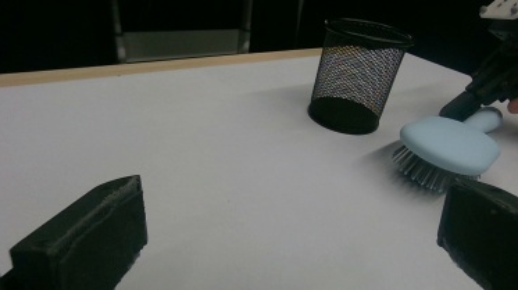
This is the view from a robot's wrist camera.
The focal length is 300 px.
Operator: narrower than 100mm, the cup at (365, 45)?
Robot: Yep.
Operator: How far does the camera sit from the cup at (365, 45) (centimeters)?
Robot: About 27.2cm.
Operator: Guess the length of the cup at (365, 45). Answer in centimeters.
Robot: About 12.1cm.
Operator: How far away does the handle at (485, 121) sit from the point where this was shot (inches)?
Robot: About 13.3in.
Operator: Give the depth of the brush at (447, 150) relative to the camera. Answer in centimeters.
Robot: About 23.6cm.
